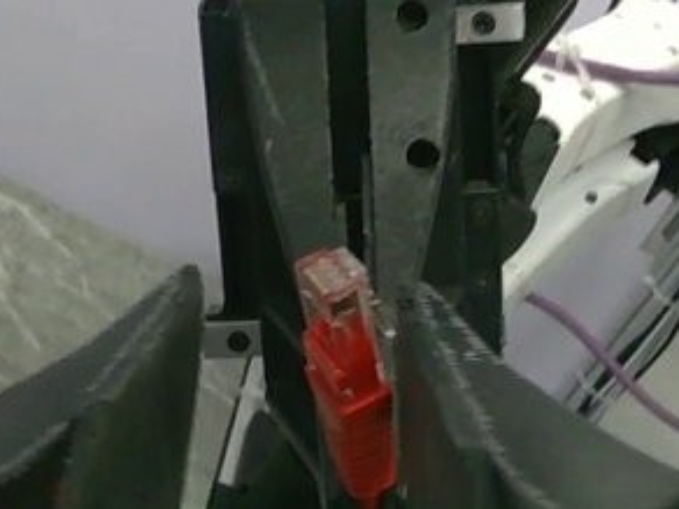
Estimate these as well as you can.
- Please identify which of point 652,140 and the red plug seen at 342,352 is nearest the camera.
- Should be the red plug seen at 342,352.
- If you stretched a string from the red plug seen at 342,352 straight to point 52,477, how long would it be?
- Close to 6.9 cm.
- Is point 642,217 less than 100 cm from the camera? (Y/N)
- Y
